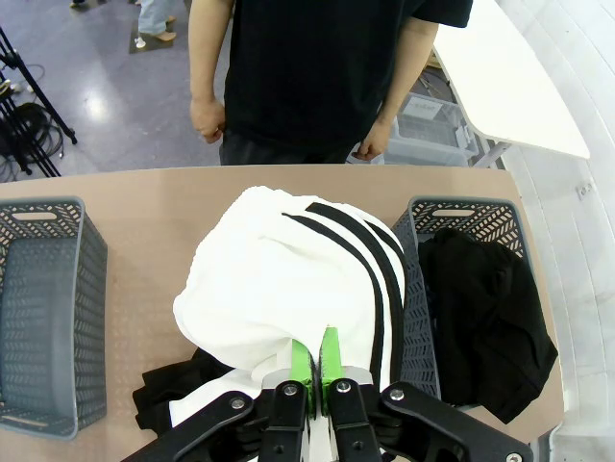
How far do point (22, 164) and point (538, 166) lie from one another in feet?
8.863

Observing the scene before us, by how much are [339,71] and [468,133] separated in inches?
63.27

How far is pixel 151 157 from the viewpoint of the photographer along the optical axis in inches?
59.04

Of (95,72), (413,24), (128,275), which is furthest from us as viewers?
(95,72)

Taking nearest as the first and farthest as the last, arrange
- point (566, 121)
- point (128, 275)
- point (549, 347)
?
point (549, 347)
point (128, 275)
point (566, 121)

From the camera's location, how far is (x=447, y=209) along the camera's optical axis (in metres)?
0.515

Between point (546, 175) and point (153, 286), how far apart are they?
1947 mm

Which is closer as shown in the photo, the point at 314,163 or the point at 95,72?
the point at 314,163

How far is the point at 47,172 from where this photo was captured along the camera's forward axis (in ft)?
3.955

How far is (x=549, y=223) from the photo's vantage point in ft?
5.176

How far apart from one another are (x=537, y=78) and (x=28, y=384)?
5.357ft

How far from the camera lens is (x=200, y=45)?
573mm

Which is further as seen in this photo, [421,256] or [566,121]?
[566,121]

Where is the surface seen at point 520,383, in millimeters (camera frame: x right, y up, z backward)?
(261, -181, -337)

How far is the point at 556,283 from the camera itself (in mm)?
1509

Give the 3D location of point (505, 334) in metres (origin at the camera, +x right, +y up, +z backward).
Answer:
(0.252, -0.126, -0.374)

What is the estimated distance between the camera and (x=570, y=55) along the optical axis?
1262mm

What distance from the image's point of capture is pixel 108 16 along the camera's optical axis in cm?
182.4

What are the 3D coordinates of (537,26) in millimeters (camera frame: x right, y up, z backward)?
(1350, 1200, -1430)

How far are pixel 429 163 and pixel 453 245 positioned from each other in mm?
1481

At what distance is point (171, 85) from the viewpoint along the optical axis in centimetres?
168.0

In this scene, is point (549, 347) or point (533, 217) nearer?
point (549, 347)

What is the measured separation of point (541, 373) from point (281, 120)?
62.3cm
